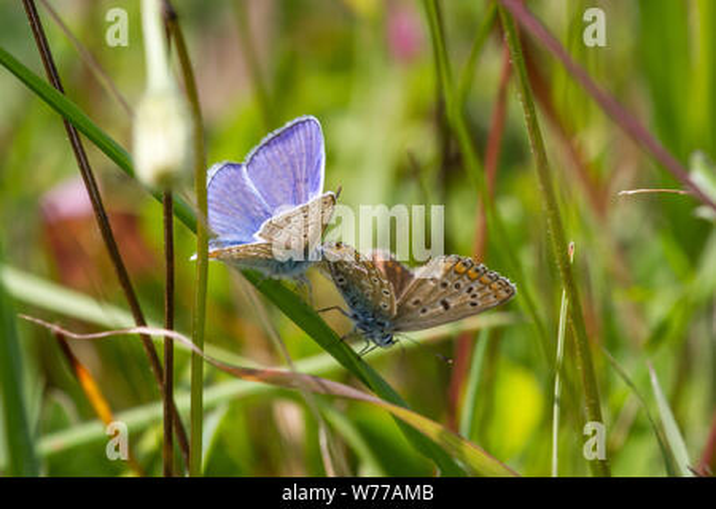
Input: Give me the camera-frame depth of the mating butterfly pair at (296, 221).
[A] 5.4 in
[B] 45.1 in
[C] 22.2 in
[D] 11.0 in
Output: A
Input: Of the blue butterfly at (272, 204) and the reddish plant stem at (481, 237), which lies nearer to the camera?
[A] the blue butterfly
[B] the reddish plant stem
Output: A
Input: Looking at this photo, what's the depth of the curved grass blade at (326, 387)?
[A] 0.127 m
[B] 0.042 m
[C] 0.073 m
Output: A
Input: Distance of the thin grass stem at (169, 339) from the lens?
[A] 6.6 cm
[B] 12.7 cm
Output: B
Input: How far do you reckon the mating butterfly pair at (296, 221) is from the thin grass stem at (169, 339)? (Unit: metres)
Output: 0.019 m
